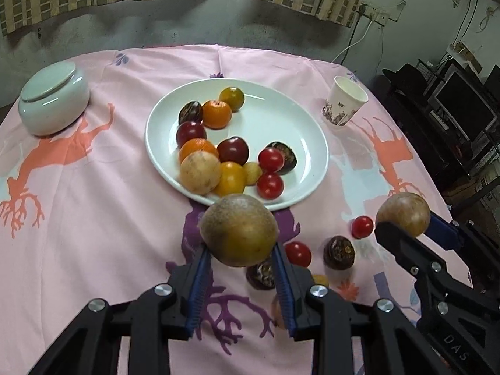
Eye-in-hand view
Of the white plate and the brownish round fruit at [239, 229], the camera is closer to the brownish round fruit.
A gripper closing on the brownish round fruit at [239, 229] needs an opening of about four centimetres.
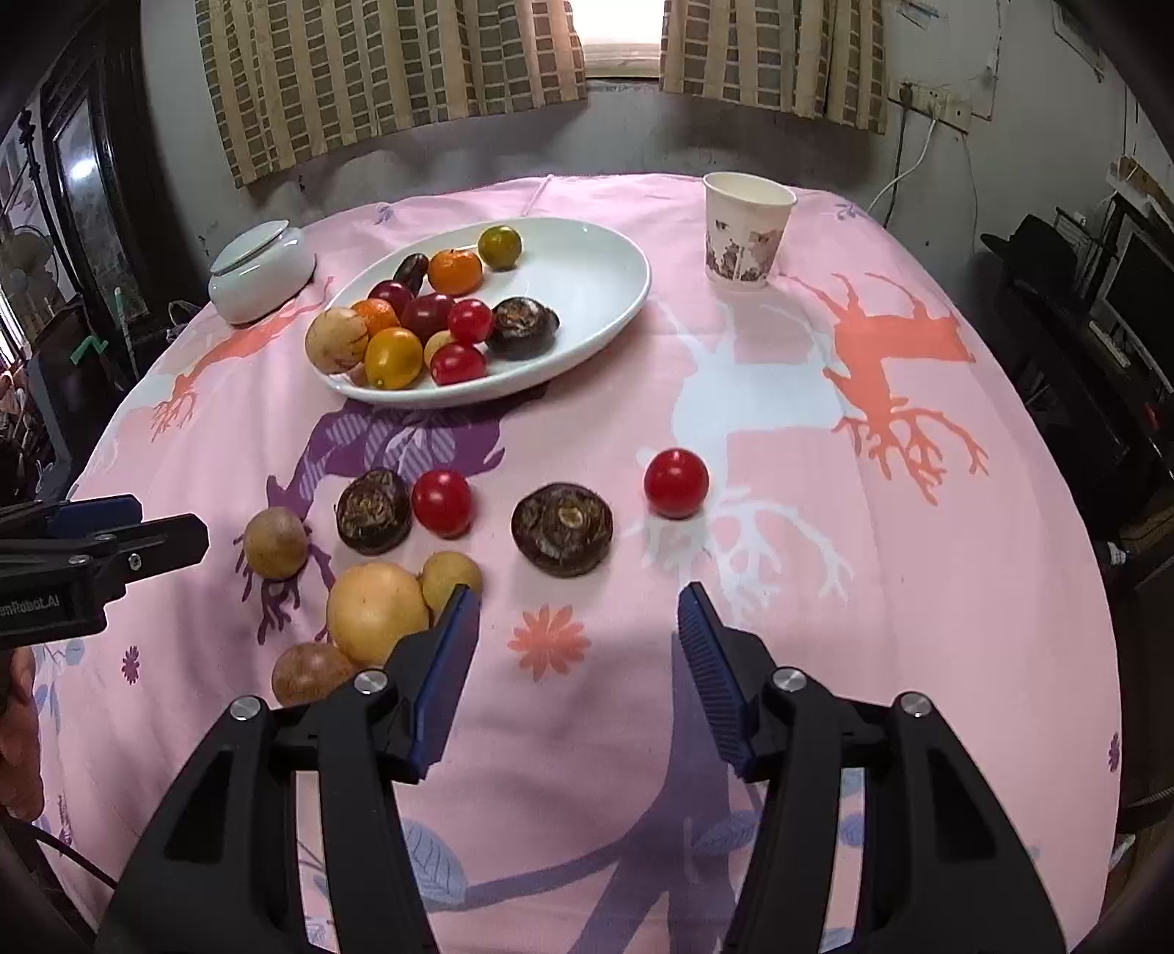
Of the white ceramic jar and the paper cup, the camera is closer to the paper cup.
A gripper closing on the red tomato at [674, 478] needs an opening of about three centimetres.
